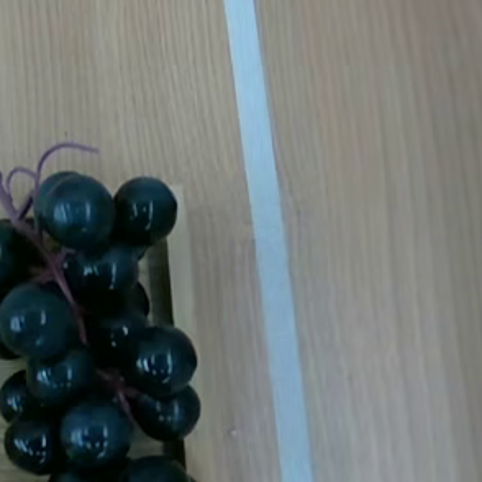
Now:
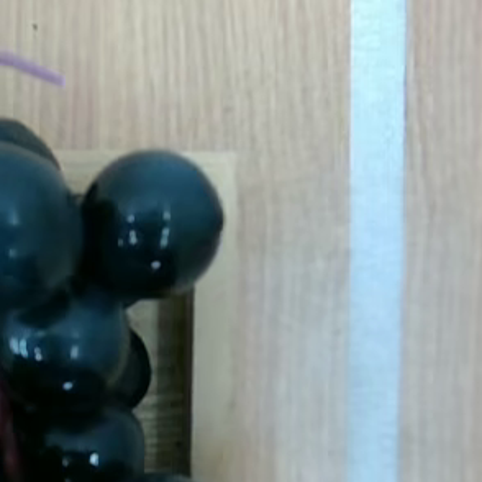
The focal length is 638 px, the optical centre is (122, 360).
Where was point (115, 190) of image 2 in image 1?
[127, 194]
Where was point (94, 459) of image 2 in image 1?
[125, 330]
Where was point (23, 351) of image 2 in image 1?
[90, 271]
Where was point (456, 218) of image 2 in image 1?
[312, 217]
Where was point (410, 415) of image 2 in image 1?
[302, 330]
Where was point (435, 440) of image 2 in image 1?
[319, 343]
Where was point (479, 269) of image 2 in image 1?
[329, 244]
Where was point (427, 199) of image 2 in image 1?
[294, 208]
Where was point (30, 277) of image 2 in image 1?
[95, 228]
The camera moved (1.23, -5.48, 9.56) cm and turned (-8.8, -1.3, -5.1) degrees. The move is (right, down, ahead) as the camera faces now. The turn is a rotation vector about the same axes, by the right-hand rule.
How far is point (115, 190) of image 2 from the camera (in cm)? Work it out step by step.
Match in image 1: (127, 194)
Lens distortion: small
With the camera's turn undone = (127, 194) rotated by (8.8, 1.3, 5.1) degrees = (162, 86)
Parallax in y = 86 - 190 = -104 px
Pixels from centre = 86 - 360 = -274 px
Depth = (focal length * move down - pixels from centre * move ahead) / parallax = (638 * (-5.48) - (-274) * 9.56) / (-104) = (-3496.24 - (-2619.44)) / (-104) = -876.8 / (-104) = 8.4 cm
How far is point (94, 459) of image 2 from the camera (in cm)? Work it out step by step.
Match in image 1: (125, 330)
Lens distortion: small
With the camera's turn undone = (125, 330) rotated by (8.8, 1.3, 5.1) degrees = (147, 231)
Parallax in y = 231 - 459 = -228 px
Pixels from centre = 231 - 360 = -129 px
Depth = (focal length * move down - pixels from centre * move ahead) / parallax = (638 * (-5.48) - (-129) * 9.56) / (-228) = (-3496.24 - (-1233.24)) / (-228) = -2263 / (-228) = 9.9 cm
